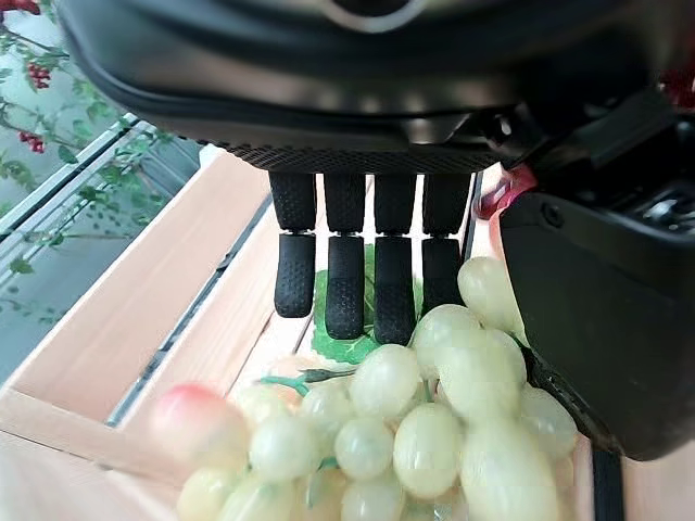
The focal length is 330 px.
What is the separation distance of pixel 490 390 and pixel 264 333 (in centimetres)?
23.8

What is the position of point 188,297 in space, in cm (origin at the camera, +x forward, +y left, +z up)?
(26.6, 14.3, -2.1)

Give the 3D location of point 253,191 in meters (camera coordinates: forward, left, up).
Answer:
(0.321, 0.109, 0.078)

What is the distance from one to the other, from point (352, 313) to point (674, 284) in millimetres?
88

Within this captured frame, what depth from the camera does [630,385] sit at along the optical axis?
63 millimetres

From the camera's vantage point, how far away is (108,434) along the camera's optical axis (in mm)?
205

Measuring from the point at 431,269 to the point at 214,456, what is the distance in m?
0.091

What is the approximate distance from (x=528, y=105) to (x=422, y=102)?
16 millimetres

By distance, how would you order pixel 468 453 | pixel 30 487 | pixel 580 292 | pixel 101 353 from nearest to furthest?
pixel 580 292 < pixel 468 453 < pixel 30 487 < pixel 101 353

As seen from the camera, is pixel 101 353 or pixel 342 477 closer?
pixel 342 477

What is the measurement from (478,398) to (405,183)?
70mm

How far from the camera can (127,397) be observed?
0.742 ft

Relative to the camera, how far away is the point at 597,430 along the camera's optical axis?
80mm

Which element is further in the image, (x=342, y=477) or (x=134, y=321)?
(x=134, y=321)

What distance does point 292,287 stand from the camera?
0.119m

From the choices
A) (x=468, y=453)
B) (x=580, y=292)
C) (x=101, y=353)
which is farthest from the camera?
(x=101, y=353)

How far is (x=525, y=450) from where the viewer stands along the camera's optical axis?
79 mm

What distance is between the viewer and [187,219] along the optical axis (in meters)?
0.276

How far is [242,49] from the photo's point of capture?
45 millimetres

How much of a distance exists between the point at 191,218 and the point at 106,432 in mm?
163

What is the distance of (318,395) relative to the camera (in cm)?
10.7

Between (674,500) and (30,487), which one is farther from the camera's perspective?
(30,487)

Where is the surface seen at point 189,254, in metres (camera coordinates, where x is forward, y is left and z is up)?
(0.273, 0.145, 0.014)
